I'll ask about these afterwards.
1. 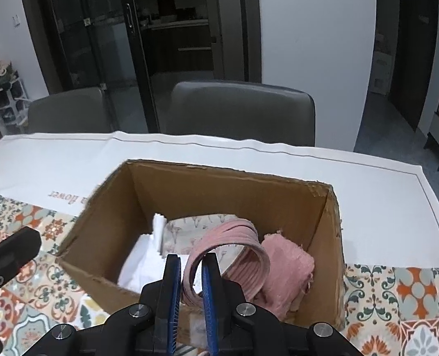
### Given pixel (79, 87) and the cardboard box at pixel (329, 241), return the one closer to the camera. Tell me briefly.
The cardboard box at pixel (329, 241) is nearer the lens.

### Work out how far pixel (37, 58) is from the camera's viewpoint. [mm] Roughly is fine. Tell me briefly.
I'd say 1352 mm.

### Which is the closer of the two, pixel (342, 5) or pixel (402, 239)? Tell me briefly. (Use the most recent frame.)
Pixel (402, 239), by the look of it.

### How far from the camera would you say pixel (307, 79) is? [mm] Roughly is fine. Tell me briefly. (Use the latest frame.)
It's about 1200 mm away.

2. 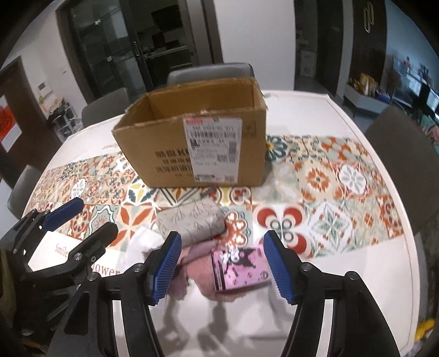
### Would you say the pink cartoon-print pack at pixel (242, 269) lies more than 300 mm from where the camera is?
No.

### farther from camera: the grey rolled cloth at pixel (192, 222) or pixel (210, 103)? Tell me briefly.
Pixel (210, 103), it's more distant.

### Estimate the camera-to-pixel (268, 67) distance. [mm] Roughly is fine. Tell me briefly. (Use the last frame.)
Roughly 1075 mm.

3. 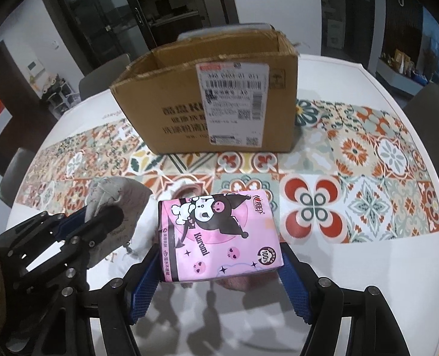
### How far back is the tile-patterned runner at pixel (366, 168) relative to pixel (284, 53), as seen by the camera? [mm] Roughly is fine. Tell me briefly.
Around 80 mm, I think.

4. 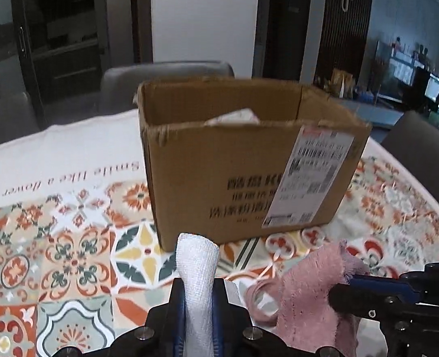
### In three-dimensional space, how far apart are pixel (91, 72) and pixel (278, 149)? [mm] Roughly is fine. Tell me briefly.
Estimated: 3262 mm.

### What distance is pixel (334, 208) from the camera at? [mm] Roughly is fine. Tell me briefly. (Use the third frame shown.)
That's 202 mm.

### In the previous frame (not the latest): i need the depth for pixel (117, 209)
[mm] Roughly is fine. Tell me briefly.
I'd estimate 126 mm.

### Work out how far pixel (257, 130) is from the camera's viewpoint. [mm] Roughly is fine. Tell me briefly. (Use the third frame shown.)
Approximately 233 mm.

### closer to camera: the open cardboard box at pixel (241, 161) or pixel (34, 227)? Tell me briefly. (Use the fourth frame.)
The open cardboard box at pixel (241, 161), by the look of it.

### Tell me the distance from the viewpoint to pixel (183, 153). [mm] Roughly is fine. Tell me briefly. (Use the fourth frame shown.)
Looks like 191 mm.

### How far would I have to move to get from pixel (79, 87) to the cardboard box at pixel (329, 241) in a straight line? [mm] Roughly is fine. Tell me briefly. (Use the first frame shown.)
Approximately 1986 mm.

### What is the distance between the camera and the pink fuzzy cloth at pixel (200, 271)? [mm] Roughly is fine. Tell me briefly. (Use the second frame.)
Roughly 213 mm from the viewpoint.

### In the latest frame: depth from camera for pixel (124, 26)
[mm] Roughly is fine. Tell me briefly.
Maybe 1171 mm.

